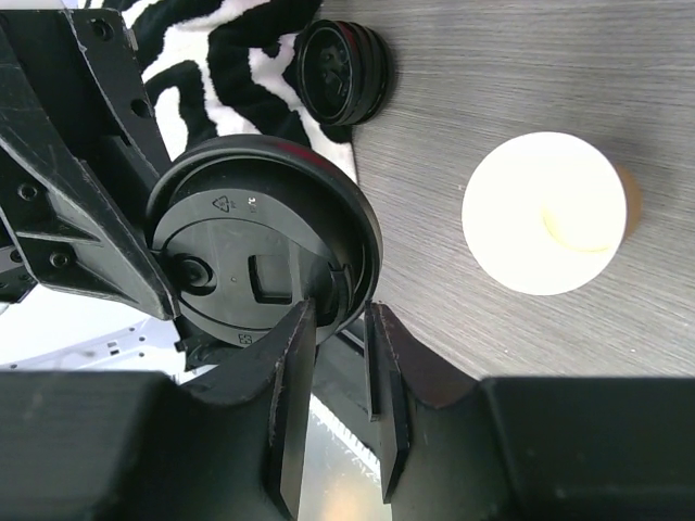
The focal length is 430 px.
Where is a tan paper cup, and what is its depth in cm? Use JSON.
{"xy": [548, 212], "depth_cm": 31.2}
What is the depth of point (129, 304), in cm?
16.0
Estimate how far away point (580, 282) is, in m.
0.218
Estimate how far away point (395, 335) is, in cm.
10.7
